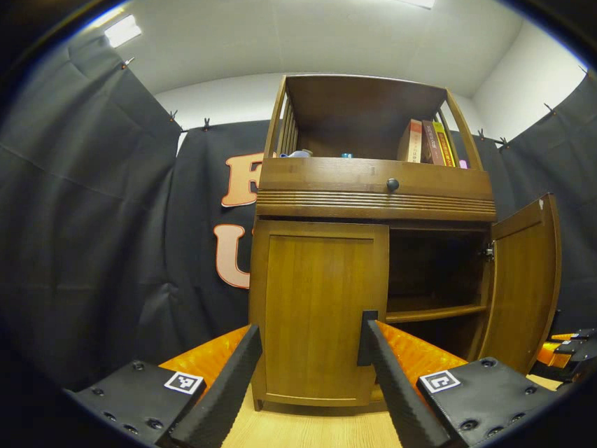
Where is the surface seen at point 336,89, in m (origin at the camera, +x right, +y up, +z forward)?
(0.133, 0.561, 0.673)

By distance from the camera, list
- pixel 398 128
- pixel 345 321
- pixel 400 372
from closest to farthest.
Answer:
pixel 400 372 < pixel 345 321 < pixel 398 128

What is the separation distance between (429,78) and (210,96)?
2.50 metres

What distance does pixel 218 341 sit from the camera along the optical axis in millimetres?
115

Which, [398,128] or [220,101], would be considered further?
[220,101]

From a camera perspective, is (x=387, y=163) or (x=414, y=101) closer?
(x=387, y=163)

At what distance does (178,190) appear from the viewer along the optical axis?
1.04 meters

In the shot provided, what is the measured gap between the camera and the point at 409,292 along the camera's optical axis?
0.74 metres

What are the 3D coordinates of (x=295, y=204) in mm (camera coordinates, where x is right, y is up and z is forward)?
(-6, 44, 451)

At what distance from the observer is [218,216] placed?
1013 millimetres

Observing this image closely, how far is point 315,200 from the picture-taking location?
1.470 feet

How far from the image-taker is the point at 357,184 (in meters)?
0.45

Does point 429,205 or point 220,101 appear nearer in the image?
point 429,205

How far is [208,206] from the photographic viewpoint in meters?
1.04

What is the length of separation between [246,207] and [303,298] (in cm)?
67.2

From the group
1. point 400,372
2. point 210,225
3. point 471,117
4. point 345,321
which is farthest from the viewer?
point 471,117

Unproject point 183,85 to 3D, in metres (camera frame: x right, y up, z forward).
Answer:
(-1.529, 2.024, 2.067)

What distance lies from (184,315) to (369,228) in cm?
98.0

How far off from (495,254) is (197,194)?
123.4 centimetres

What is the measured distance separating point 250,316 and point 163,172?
97.2cm

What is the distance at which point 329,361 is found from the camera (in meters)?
0.39

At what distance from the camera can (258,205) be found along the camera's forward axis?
18.17 inches

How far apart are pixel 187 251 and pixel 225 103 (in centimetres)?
182.7
